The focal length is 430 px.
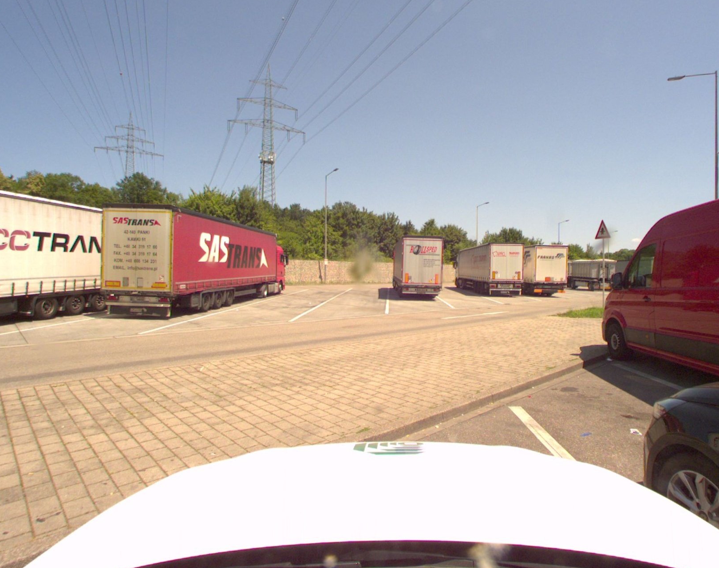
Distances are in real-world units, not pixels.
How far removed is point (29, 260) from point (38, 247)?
24.6 inches

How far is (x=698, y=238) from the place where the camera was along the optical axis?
18.1ft

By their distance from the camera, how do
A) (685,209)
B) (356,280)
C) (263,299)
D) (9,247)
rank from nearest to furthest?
(685,209) → (9,247) → (263,299) → (356,280)

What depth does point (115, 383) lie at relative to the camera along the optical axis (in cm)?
588

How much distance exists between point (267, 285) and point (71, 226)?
39.9 feet

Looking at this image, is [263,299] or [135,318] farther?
[263,299]

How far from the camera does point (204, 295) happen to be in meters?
18.2

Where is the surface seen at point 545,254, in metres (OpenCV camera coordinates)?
(14.22, -2.18, 31.99)

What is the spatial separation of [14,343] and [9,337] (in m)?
1.20

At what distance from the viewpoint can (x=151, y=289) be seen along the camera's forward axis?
15559 mm

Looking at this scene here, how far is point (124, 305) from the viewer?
1571 cm

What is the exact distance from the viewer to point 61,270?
51.8 ft

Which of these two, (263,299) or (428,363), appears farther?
(263,299)

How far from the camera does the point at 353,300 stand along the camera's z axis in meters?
25.6

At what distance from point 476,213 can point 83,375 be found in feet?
217

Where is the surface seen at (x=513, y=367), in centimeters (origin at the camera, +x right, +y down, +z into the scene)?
(250, 132, 680)

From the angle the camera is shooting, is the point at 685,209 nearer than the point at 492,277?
Yes

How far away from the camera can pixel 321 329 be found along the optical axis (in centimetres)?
1318

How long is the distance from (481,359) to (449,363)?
77 centimetres

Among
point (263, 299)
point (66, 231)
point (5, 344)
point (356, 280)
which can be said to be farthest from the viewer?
point (356, 280)

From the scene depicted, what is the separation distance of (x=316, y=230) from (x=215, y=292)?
33273 millimetres

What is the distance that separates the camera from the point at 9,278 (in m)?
13.8

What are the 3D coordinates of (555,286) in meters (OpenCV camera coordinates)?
(15.11, 0.21, 32.21)
